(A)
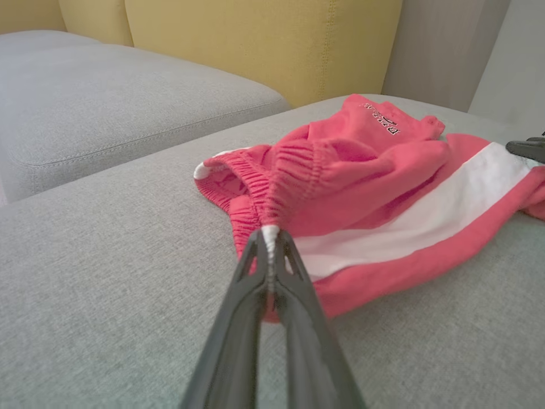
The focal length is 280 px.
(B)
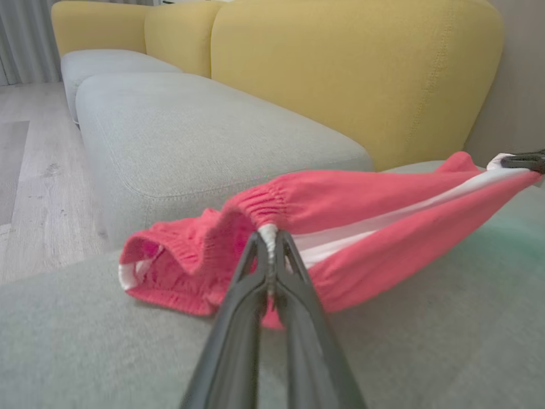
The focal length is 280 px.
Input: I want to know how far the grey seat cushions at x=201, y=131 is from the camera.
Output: 22.5 in.
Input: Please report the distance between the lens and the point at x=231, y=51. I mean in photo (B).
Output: 47.5 in.
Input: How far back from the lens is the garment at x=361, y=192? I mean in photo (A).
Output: 6.1 in.
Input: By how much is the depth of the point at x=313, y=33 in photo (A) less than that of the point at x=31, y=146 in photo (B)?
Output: 26.7 in.
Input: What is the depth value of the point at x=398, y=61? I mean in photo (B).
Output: 24.7 in.
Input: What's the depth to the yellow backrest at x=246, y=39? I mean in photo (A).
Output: 29.7 in.
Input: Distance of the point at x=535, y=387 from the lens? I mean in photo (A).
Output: 4.8 in.
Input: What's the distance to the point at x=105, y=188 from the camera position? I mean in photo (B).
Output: 19.9 in.
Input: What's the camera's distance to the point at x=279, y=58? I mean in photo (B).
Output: 37.5 in.
